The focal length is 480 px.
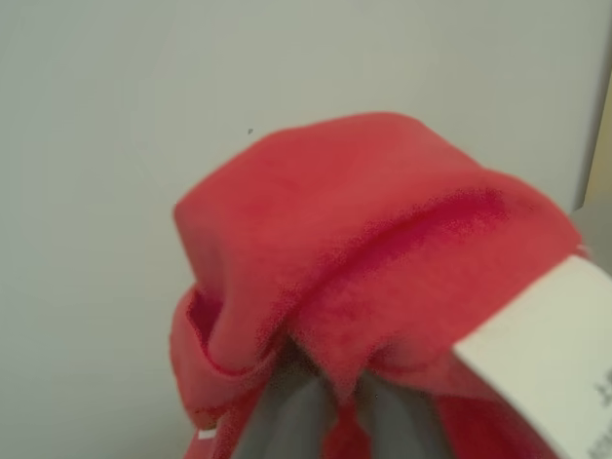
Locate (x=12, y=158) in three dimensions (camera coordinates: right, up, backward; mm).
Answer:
(-220, 53, -385)

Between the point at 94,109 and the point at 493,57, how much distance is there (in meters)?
0.549

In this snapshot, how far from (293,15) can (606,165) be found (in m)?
0.677

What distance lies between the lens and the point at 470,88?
27.07 inches

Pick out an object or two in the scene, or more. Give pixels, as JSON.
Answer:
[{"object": "white care tag", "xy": [588, 388]}]

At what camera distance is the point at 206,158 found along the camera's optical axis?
0.487 m

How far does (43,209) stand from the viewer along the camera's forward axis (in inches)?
16.29

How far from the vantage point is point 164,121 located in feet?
1.470

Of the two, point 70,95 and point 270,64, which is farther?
point 270,64

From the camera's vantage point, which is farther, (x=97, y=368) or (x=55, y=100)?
(x=97, y=368)

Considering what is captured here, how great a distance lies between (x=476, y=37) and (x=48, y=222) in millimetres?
574

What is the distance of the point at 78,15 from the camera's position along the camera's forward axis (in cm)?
37.6

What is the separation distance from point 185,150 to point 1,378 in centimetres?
25.8

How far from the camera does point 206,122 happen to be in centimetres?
47.3

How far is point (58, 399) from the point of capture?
19.03 inches

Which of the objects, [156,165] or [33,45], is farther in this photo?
[156,165]

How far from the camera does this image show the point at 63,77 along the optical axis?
0.385 metres

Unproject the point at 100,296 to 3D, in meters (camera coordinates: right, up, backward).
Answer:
(-0.192, -0.064, -0.473)
